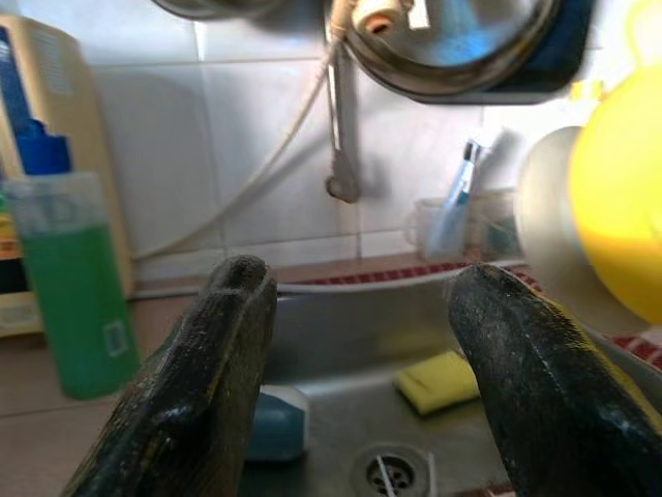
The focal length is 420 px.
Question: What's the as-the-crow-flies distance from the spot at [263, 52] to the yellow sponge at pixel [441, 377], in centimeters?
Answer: 47.3

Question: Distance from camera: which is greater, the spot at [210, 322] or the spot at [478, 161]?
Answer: spot at [478, 161]

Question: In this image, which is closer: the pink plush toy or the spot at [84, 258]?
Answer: Not visible

